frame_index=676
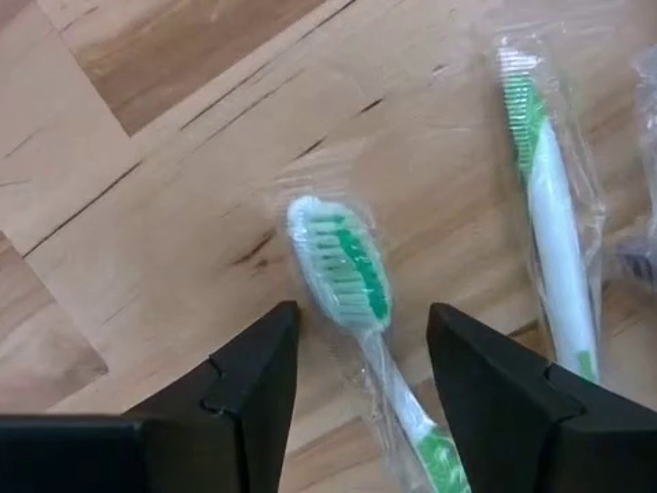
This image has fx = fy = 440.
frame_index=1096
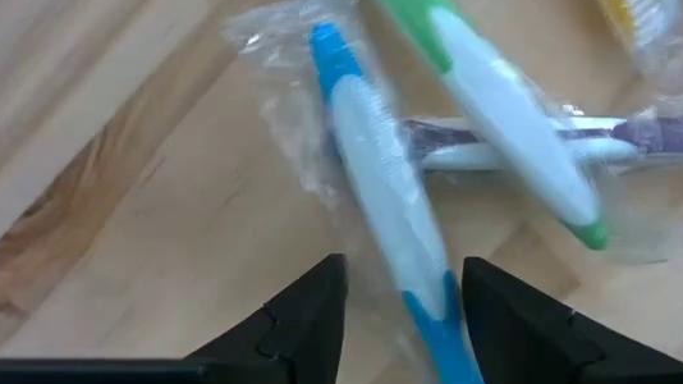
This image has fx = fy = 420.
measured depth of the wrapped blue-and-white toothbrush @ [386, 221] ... 9.8 centimeters.
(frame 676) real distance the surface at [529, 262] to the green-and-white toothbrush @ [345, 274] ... 4.7 centimeters.
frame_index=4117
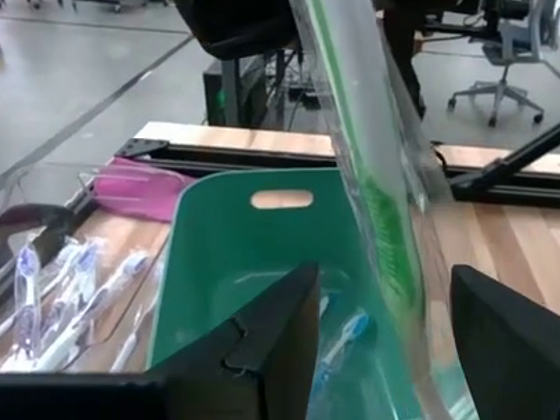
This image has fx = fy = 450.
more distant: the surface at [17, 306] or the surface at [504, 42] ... The surface at [504, 42].
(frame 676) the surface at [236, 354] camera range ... 7.5 centimeters.
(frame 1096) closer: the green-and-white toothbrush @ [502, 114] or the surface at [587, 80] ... The green-and-white toothbrush @ [502, 114].
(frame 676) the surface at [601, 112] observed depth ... 10.3 centimeters.
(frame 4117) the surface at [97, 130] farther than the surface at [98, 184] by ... 225.4 centimeters.
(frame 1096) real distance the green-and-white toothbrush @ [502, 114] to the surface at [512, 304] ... 4.6 centimeters.
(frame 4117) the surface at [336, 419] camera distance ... 35.4 centimeters.
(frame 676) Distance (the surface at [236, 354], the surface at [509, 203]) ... 7.6 centimeters.
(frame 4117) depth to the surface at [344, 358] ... 39.8 centimeters.
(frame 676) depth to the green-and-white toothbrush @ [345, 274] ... 10.9 centimeters.
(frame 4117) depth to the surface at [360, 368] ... 39.1 centimeters.
